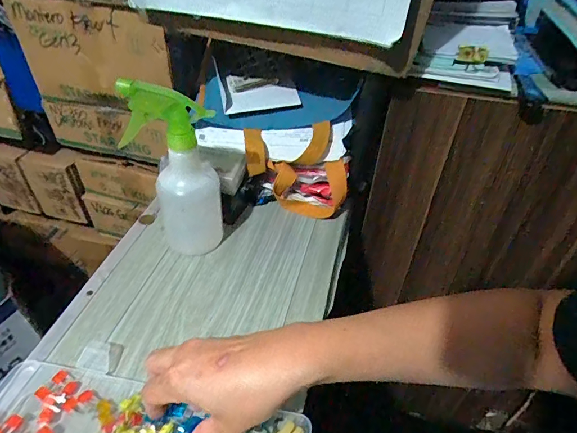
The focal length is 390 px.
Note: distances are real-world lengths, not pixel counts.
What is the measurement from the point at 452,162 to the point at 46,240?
1050 millimetres

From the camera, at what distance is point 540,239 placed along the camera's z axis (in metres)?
0.624

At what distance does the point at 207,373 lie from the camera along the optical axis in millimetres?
271

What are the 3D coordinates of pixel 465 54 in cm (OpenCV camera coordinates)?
(21.0, -19.3, 46.6)

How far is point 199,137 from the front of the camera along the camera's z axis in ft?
1.738

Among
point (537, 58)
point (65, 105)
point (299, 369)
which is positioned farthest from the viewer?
point (65, 105)

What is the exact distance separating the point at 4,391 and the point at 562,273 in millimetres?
767

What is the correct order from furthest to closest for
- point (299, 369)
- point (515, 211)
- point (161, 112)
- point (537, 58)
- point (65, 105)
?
1. point (65, 105)
2. point (515, 211)
3. point (537, 58)
4. point (161, 112)
5. point (299, 369)

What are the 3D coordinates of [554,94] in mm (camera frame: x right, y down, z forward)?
(302, -139, 446)

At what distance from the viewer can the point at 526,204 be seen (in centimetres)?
59.4

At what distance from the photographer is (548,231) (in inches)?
24.18

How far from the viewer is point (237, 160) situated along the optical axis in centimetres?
50.0

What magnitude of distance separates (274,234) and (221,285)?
0.103 meters

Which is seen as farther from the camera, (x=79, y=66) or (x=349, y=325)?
(x=79, y=66)

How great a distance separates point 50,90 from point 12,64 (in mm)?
86

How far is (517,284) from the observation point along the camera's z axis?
681 mm

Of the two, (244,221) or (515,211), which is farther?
(515,211)

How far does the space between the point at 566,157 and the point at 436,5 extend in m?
0.261

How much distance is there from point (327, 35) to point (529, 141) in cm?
31.2

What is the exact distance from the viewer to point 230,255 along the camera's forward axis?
1.599ft

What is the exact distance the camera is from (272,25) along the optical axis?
399 mm

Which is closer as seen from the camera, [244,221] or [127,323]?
[127,323]

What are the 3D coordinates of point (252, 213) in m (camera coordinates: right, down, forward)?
(-0.049, -0.003, 0.539)
